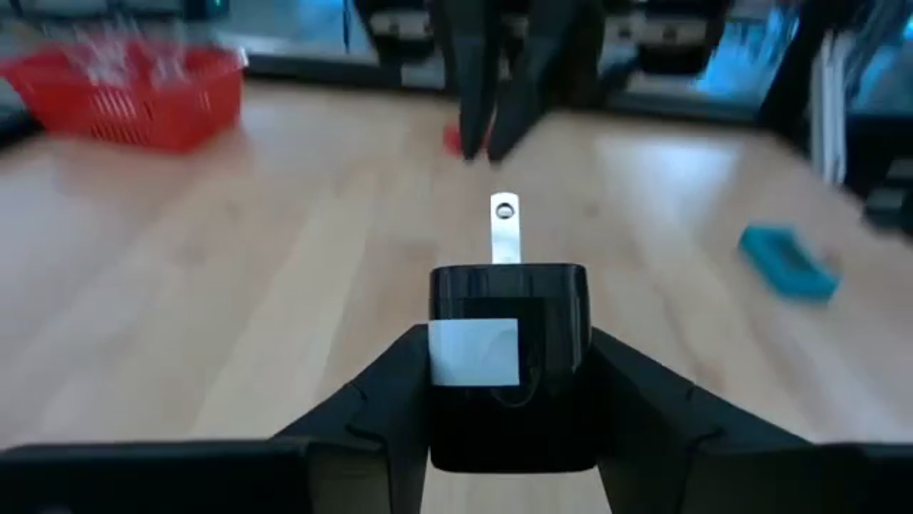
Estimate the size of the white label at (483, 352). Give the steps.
Physical size ≈ 1.7 cm
Edge pixels: (430, 354), (519, 352)
Apparent size = √((519 - 430)² + (354 - 352)²) = 89 px
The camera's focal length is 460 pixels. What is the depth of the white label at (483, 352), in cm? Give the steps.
Depth = focal length × physical size / apparent size = 460 × 1.7 / 89 = 8.8 cm
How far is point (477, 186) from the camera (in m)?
0.379
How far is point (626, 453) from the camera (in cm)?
7.8
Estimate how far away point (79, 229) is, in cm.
28.8
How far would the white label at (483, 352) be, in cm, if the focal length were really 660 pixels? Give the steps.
Depth = focal length × physical size / apparent size = 660 × 1.7 / 89 = 12.6 cm
